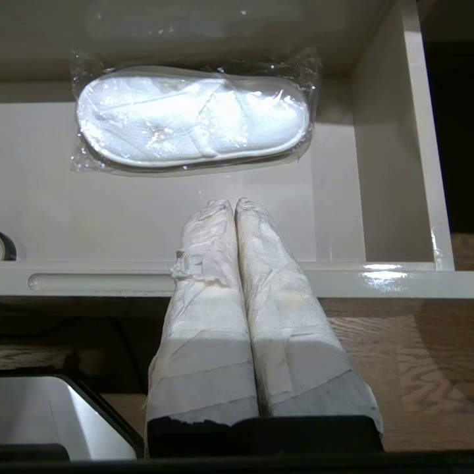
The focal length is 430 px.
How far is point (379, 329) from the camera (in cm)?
84.7
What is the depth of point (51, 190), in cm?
51.8
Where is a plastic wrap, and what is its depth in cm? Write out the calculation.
Position in the image: (178, 116)
Opposite edges: (76, 114), (315, 109)
Size in the image = sqrt((315 - 76)^2 + (114 - 109)^2) = 239 px
Actual size ≈ 28.5 cm
Depth = focal length * actual size / size in the image = 430 * 28.5 / 239 = 51.3 cm
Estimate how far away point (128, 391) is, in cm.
82.9
